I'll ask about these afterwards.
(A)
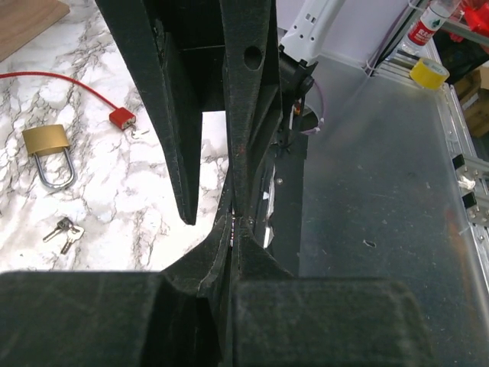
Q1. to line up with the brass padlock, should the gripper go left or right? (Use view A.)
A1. left

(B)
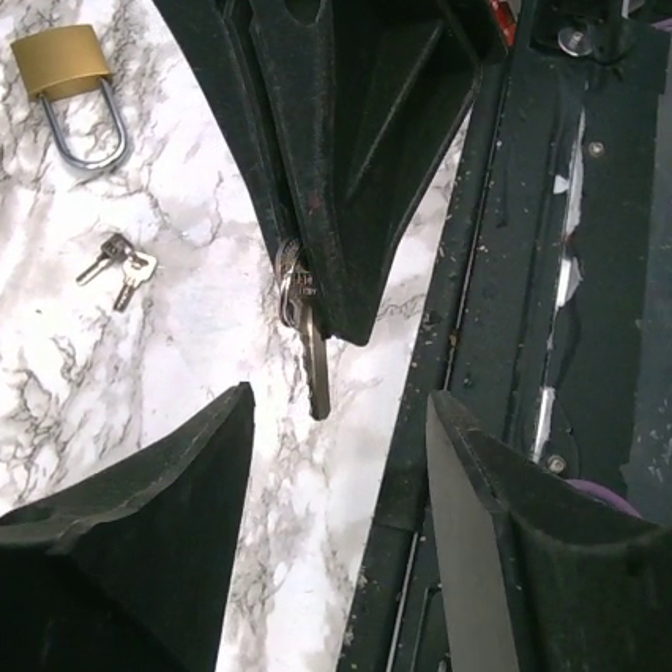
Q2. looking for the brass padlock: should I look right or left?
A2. left

